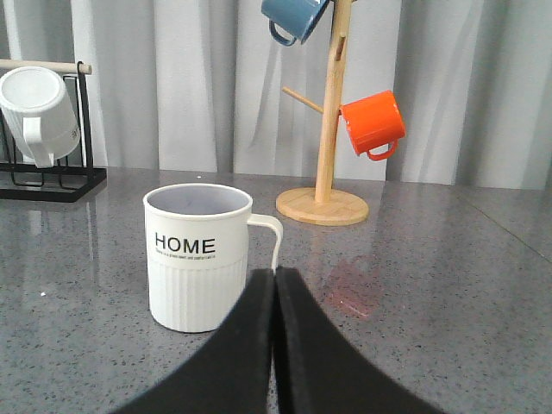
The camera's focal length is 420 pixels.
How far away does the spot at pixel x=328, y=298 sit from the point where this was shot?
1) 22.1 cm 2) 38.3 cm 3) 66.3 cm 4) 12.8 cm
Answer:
2
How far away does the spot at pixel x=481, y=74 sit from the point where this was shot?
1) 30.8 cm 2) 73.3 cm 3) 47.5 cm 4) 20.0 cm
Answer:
2
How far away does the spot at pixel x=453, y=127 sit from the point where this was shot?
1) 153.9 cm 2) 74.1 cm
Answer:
2
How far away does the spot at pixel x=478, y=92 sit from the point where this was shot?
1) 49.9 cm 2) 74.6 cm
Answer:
2
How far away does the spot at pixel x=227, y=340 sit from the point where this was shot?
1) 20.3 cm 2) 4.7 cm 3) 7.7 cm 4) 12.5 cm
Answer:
3
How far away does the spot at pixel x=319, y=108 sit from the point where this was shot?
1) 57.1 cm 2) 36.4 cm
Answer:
1
